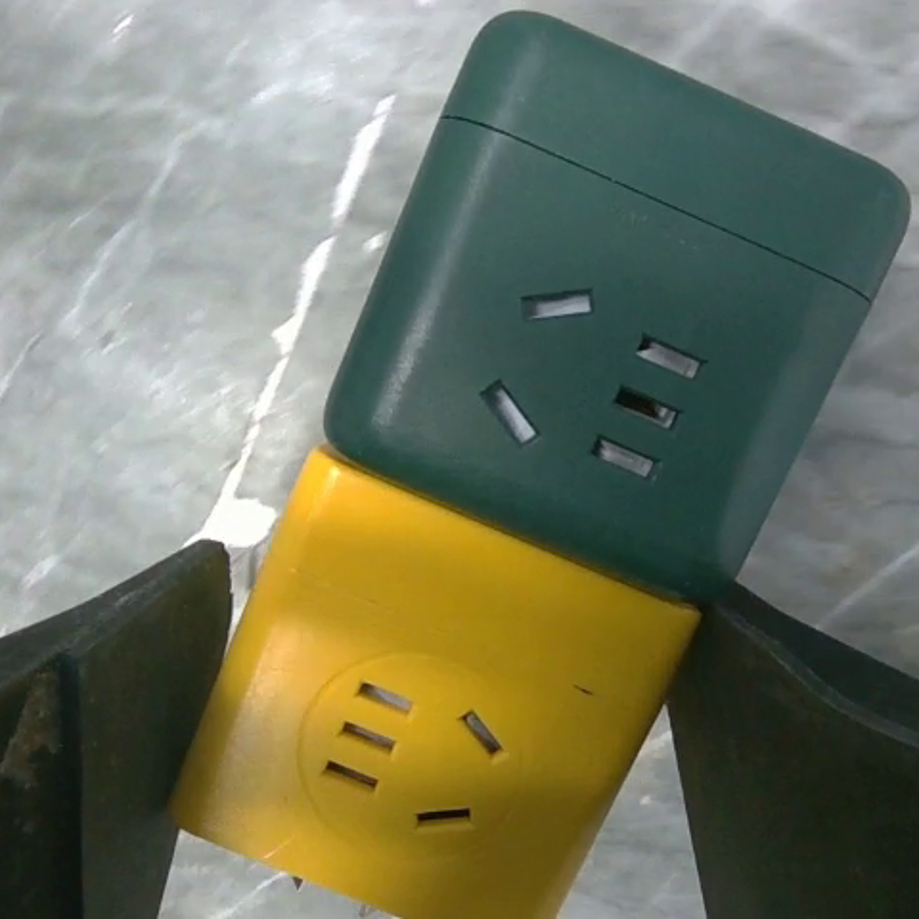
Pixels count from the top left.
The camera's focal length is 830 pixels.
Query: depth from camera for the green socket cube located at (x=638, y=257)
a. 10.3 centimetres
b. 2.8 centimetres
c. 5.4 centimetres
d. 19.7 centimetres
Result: a.
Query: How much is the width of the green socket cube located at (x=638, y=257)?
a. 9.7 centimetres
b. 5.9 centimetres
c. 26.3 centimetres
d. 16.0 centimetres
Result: b.
